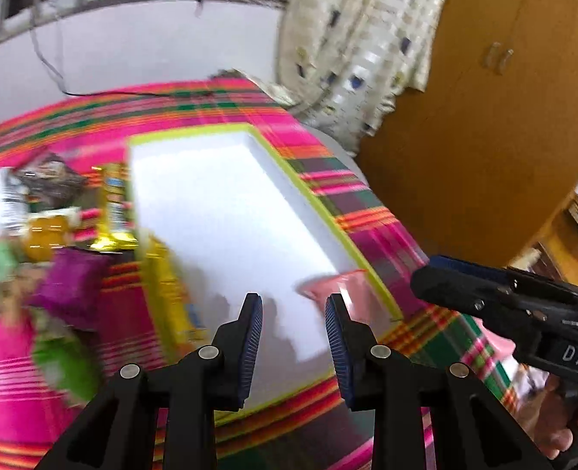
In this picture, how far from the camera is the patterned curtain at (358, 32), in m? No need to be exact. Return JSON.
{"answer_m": 0.60}
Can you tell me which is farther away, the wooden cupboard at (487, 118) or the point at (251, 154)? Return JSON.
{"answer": "wooden cupboard at (487, 118)"}
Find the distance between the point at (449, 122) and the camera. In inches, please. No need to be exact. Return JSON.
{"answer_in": 28}
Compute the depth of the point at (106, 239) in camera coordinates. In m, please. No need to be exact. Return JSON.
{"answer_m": 0.18}
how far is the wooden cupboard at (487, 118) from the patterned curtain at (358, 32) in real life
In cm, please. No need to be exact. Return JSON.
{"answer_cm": 48}
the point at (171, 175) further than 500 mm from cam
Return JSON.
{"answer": false}
